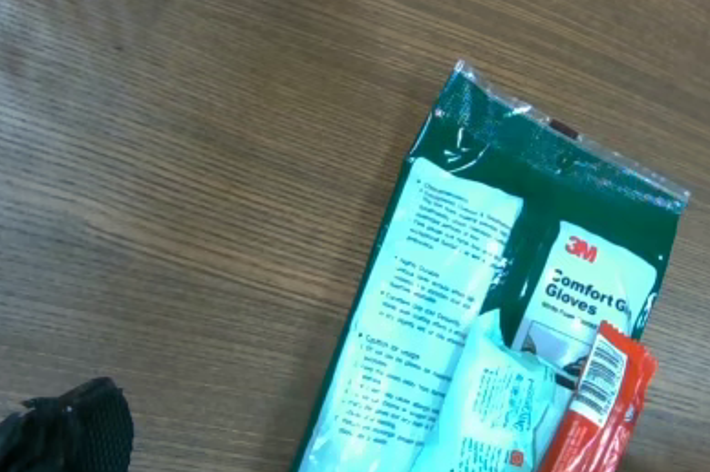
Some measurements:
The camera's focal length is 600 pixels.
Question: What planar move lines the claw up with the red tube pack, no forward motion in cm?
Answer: In the wrist camera view, aligning the jaws with the red tube pack takes a move of 5.1 centimeters to the right and 11.0 centimeters down.

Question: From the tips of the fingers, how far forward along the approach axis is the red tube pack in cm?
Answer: The axial distance from the jaws to the red tube pack is 8.1 centimeters.

